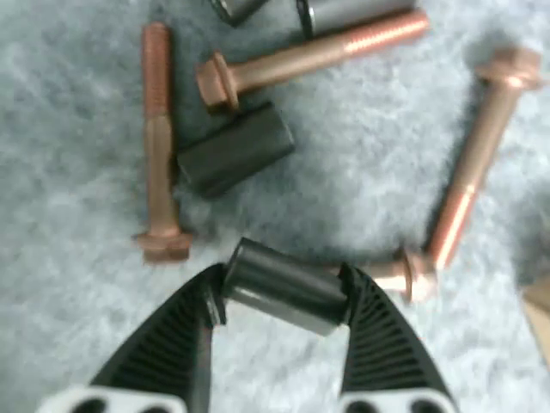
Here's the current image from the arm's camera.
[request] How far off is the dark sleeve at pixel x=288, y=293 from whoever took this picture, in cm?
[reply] Around 11.0 centimetres.
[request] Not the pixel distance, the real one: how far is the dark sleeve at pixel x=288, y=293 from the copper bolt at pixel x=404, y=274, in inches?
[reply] It's about 1.7 inches.
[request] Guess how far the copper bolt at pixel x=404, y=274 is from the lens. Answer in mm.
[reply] The camera is 127 millimetres from the copper bolt at pixel x=404, y=274.
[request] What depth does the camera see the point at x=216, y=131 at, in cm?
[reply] 11.8 centimetres or so.
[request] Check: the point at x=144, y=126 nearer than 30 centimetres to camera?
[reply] yes
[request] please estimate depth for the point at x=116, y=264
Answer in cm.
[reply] The camera is 13.0 centimetres from the point at x=116, y=264.
